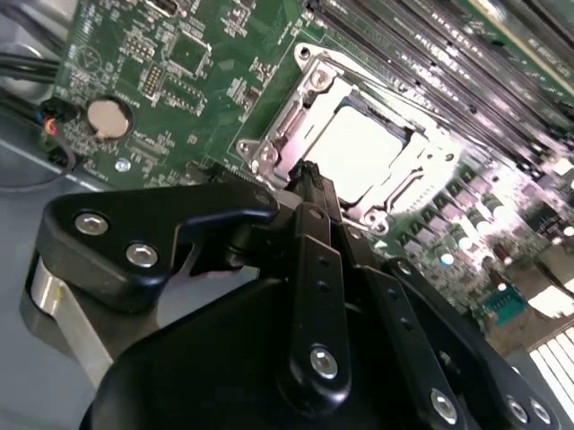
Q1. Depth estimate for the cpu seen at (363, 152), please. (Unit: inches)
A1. 7.2 inches

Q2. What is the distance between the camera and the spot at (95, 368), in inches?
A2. 2.7 inches

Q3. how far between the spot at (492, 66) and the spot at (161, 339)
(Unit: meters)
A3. 0.181 meters

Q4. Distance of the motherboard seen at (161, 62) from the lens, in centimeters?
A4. 17.0 centimeters

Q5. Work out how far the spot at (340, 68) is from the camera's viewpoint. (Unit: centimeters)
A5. 16.7 centimeters

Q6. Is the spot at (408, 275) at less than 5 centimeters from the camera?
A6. no

